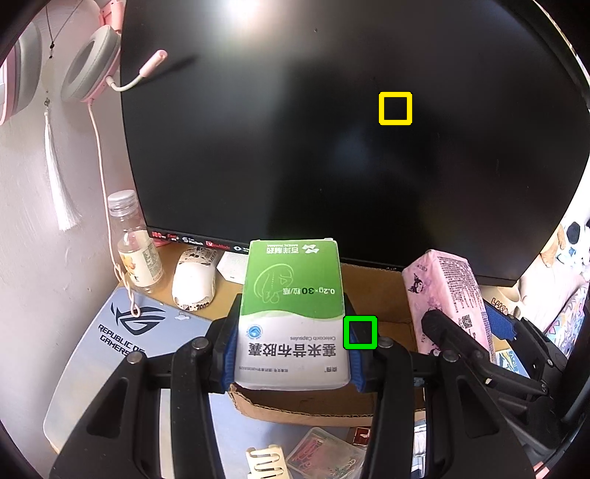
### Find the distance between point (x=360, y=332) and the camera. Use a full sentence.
The estimated depth of point (x=360, y=332) from the camera is 8.5 cm.

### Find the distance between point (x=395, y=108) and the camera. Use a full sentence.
Looking through the camera, point (x=395, y=108) is about 14.0 cm away.

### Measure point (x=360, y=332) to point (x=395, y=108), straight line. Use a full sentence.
The Euclidean distance from point (x=360, y=332) to point (x=395, y=108) measures 15.9 cm.

